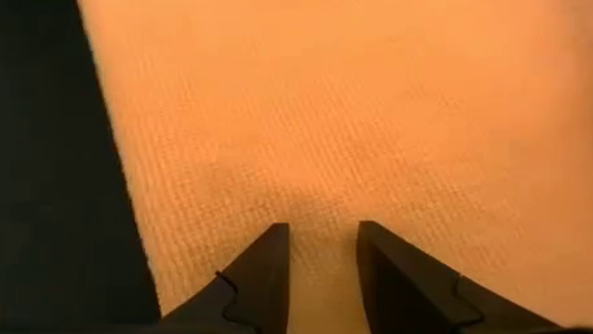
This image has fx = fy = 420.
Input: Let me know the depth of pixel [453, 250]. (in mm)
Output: 113mm
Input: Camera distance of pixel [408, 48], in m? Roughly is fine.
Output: 0.14m
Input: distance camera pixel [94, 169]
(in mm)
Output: 123mm
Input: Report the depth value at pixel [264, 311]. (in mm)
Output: 63mm
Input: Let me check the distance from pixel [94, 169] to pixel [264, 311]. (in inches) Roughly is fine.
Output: 3in
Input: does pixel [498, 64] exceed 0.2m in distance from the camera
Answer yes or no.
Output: no
